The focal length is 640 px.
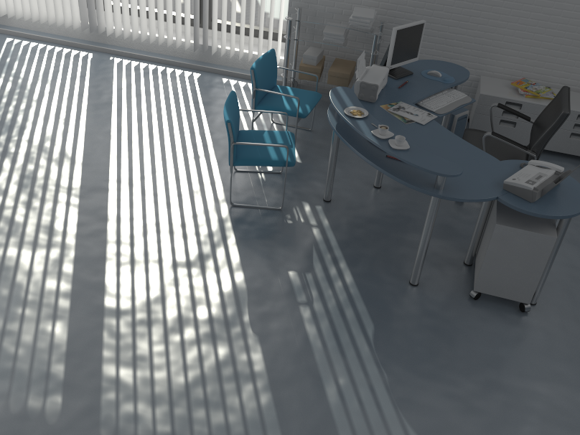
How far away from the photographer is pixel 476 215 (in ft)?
16.2

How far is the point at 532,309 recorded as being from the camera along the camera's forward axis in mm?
4102

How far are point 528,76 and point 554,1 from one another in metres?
0.70

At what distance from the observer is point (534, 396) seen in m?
3.53

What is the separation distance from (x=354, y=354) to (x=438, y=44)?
11.5ft

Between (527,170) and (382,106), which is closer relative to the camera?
(527,170)

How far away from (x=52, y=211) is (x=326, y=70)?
3.03m

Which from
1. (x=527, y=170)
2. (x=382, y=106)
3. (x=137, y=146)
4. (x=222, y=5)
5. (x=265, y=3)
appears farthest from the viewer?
(x=265, y=3)

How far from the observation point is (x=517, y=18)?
223 inches

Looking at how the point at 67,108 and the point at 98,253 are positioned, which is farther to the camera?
the point at 67,108

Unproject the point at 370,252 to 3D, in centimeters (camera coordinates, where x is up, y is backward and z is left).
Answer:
(-24, -444, -56)

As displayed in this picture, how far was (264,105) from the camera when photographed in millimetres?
5293

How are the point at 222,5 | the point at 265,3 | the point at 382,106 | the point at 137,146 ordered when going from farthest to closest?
the point at 265,3
the point at 222,5
the point at 137,146
the point at 382,106

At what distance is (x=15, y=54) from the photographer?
6.66 m

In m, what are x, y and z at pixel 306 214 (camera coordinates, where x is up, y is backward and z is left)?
(0.02, -4.75, -0.13)

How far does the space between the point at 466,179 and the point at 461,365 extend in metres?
1.10

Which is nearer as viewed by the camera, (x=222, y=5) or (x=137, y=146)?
(x=137, y=146)

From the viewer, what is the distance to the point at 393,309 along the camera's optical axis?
4.00 m

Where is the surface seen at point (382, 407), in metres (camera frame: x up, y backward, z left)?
(-1.00, -3.38, -0.49)

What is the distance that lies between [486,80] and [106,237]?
12.2 ft

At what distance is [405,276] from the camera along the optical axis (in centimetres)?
426

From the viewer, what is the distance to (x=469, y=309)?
405cm

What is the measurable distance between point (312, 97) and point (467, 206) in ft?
5.23
